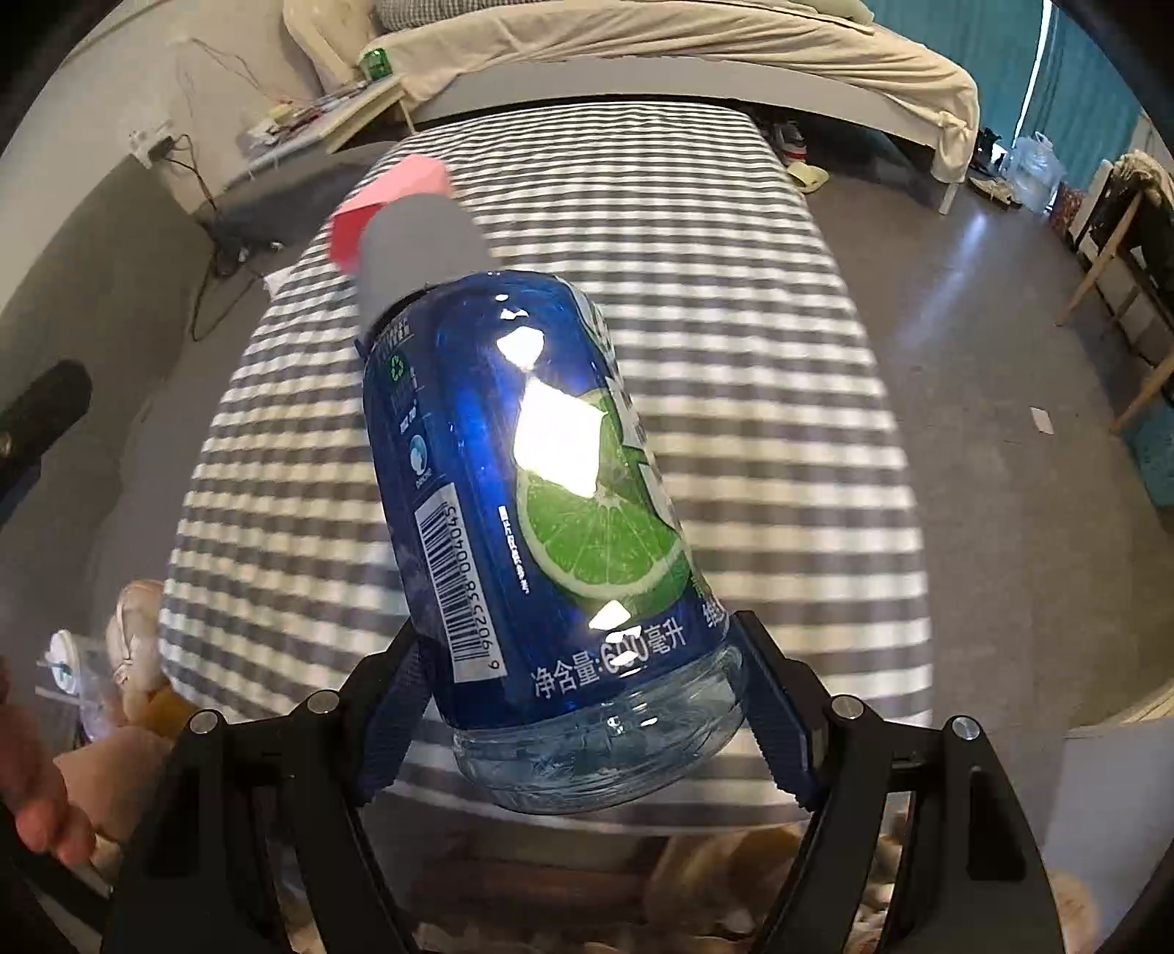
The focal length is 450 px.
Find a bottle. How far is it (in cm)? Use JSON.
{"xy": [585, 671], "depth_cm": 7.8}
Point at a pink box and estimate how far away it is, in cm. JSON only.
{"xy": [417, 173], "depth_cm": 22.6}
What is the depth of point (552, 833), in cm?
12.8
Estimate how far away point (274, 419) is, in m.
0.216
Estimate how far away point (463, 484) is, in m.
0.089
